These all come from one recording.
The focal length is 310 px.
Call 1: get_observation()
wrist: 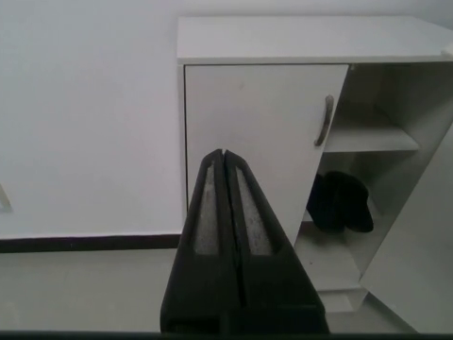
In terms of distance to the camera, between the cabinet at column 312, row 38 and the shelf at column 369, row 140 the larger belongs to the shelf.
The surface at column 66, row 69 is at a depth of six hundred fifty-three millimetres.
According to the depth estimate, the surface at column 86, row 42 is six hundred twenty-nine millimetres from the camera.
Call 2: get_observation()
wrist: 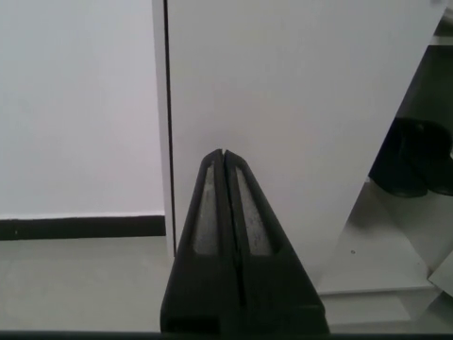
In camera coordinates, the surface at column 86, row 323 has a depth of five hundred eighty-one millimetres.
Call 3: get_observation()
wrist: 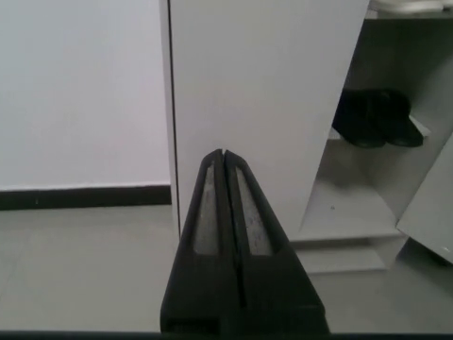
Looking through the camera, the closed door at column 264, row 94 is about four hundred twenty-six millimetres away.
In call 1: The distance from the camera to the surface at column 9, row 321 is eight hundred seventeen millimetres.
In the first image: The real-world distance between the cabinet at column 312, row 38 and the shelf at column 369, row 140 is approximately two hundred fifty-seven millimetres.
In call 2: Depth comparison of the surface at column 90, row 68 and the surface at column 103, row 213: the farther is the surface at column 103, row 213.
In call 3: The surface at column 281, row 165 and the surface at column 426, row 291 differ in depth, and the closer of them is the surface at column 281, row 165.
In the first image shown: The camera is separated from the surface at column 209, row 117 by four hundred sixty-five millimetres.
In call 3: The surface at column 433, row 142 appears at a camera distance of five hundred ninety-two millimetres.
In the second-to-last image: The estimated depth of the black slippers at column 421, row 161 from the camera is four hundred eighty-six millimetres.
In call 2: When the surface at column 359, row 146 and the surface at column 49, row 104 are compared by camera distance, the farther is the surface at column 49, row 104.
